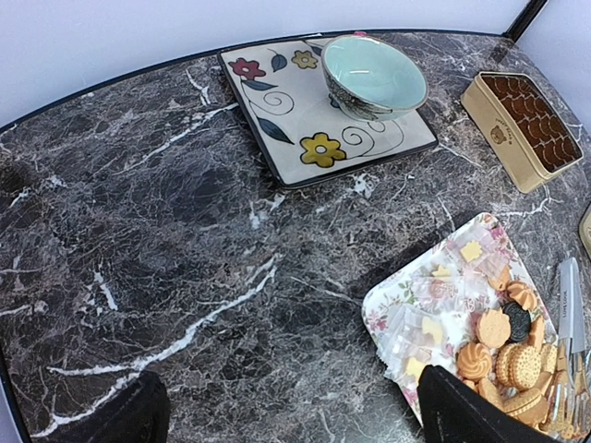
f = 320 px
Measured horizontally, which side edge of the photo is a longer distance from the gold tin located at column 534, row 145: right or left?
Left
If someone looks at a mirrored copy of this photo, which side, right or left, should they search for the gold tin located at column 534, row 145?
Left
